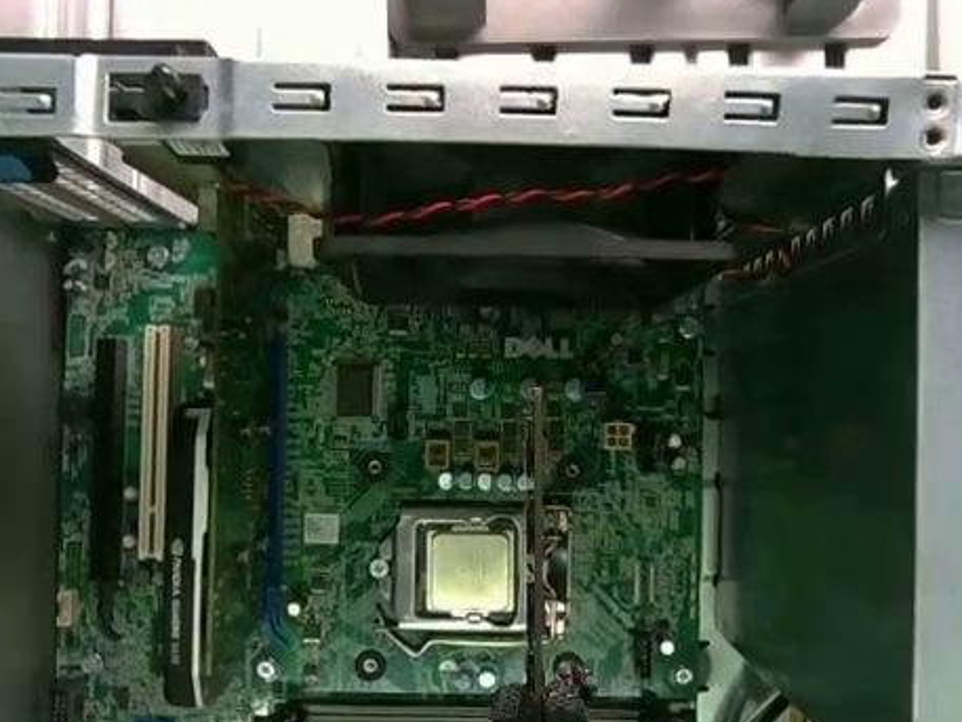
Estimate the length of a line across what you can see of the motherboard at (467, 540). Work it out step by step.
Actual size ≈ 24.3 cm
Opposite edges: (61, 538), (699, 542)
Size in pixels = sqrt((699 - 61)^2 + (542 - 538)^2) = 638 px
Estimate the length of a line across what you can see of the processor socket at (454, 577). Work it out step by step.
Actual size ≈ 4.7 cm
Opposite edges: (454, 506), (454, 632)
Size in pixels = 632 - 506 = 126 px
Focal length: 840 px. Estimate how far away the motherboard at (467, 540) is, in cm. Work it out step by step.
Distance = focal length * actual size / size in pixels = 840 * 24.3 / 638 = 32.0 cm
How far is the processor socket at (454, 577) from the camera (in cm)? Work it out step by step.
Distance = focal length * actual size / size in pixels = 840 * 4.7 / 126 = 31.3 cm
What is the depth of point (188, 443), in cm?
24.8
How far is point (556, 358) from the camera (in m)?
0.319
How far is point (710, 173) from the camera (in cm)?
17.5
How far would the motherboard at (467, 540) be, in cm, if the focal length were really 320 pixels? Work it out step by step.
Distance = focal length * actual size / size in pixels = 320 * 24.3 / 638 = 12.2 cm
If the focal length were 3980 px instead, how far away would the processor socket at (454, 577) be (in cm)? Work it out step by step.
Distance = focal length * actual size / size in pixels = 3980 * 4.7 / 126 = 148.5 cm
